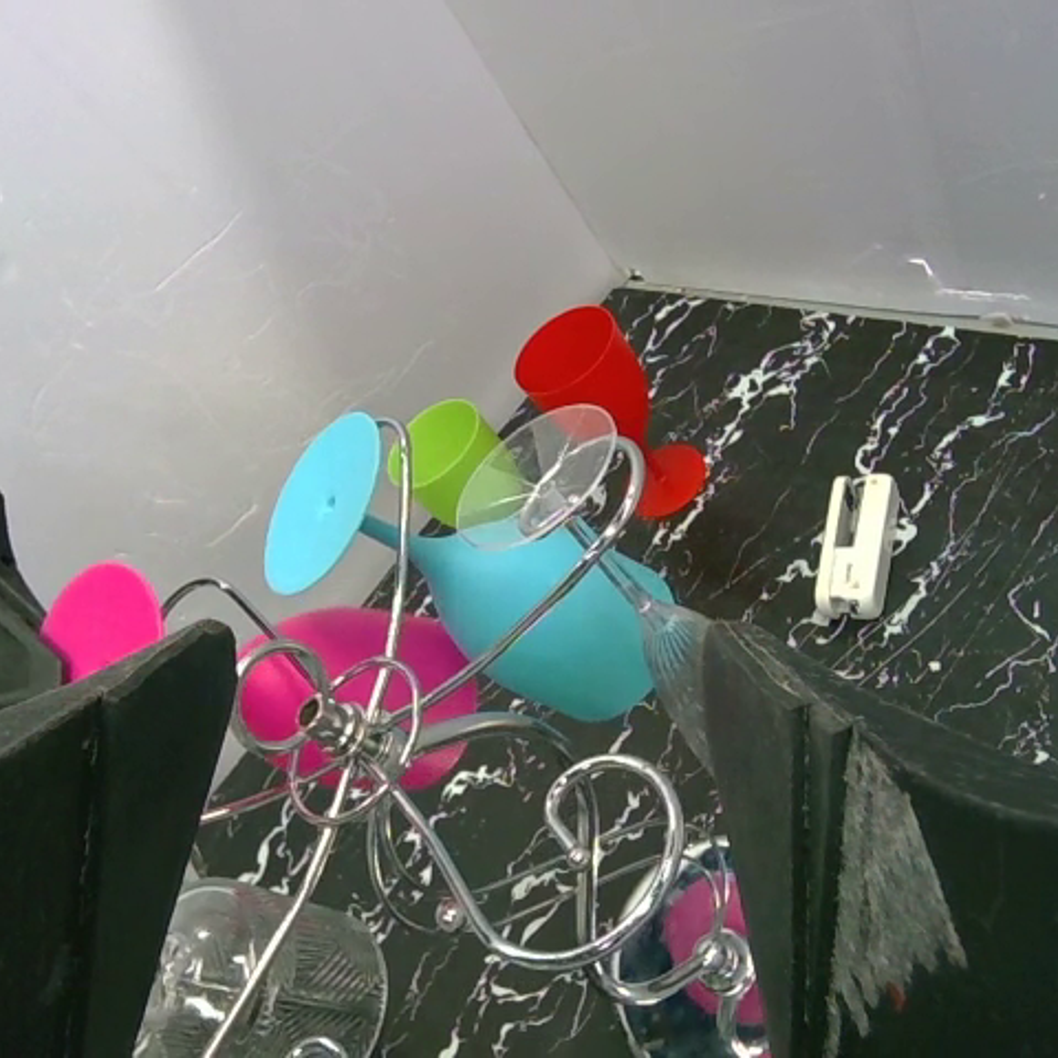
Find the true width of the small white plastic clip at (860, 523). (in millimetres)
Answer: Approx. 43 millimetres
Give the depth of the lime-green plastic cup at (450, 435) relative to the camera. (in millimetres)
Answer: Approx. 665 millimetres
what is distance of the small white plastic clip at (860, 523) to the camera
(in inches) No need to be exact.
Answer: Approx. 22 inches
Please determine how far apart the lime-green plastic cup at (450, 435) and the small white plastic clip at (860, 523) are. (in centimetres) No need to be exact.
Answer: Approx. 30 centimetres
